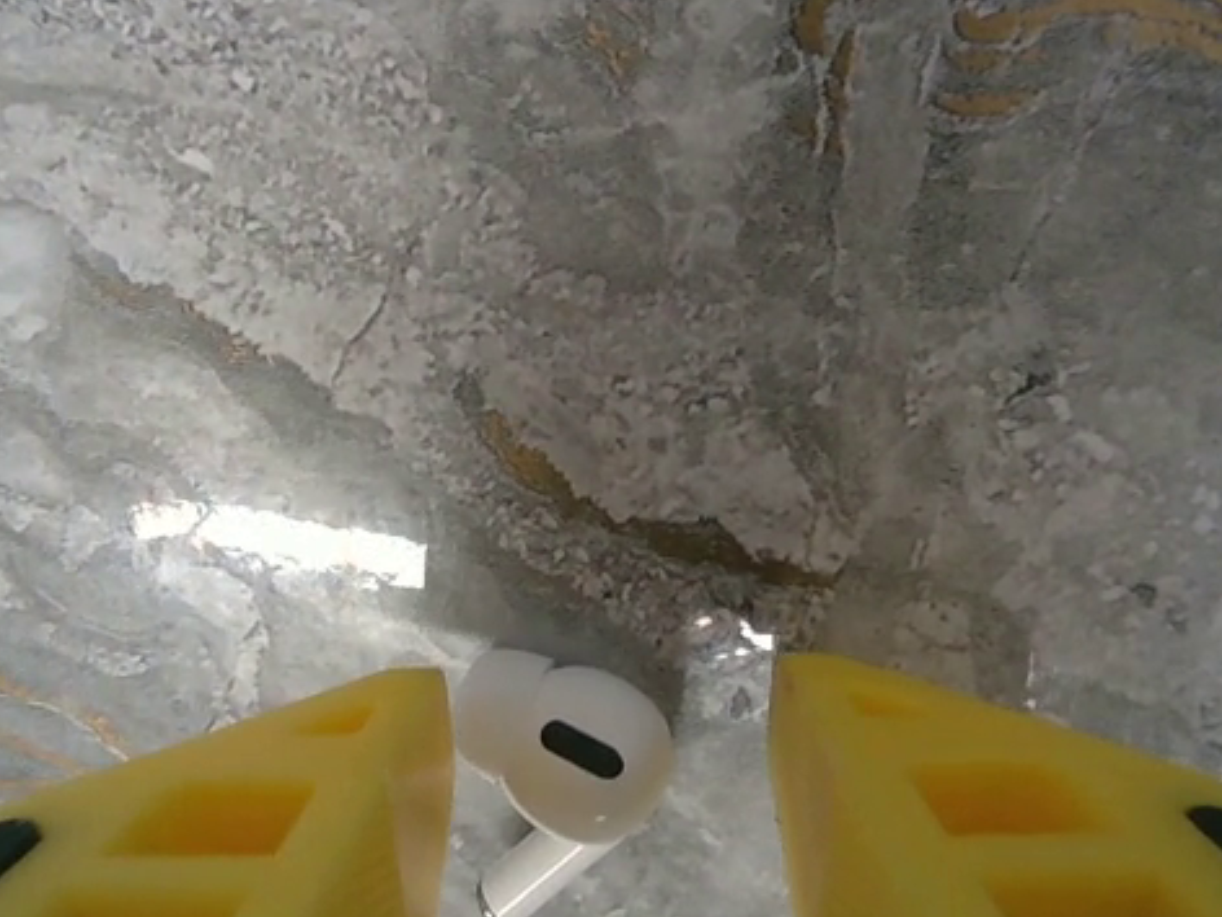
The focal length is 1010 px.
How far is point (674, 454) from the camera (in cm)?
9.5
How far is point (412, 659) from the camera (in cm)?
10.7
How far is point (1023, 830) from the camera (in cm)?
7.2
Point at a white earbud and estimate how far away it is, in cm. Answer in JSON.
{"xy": [576, 744], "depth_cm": 9.3}
